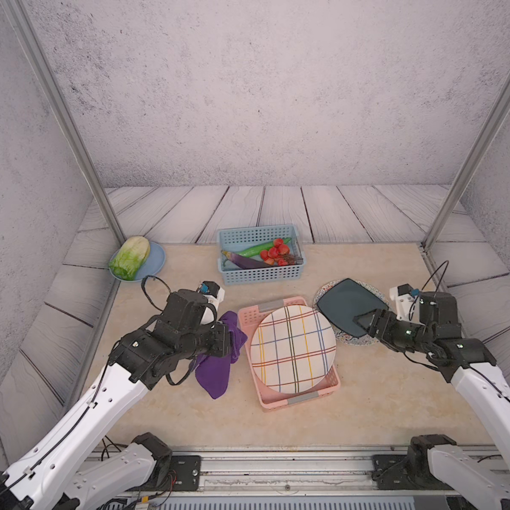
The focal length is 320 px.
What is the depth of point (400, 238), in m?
1.27
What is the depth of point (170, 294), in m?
0.54
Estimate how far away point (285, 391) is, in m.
0.85
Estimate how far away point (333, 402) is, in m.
0.86
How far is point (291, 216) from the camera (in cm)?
117.6
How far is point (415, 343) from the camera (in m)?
0.65
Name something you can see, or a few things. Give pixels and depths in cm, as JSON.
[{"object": "white plaid striped round plate", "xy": [293, 349], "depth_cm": 90.5}, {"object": "green cucumber", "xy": [251, 252], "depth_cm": 118.4}, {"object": "green cabbage", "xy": [137, 249], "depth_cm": 114.9}]
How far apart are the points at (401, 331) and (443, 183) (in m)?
0.66
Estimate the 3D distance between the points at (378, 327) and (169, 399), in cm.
57.5
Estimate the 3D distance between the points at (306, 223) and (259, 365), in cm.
55.7
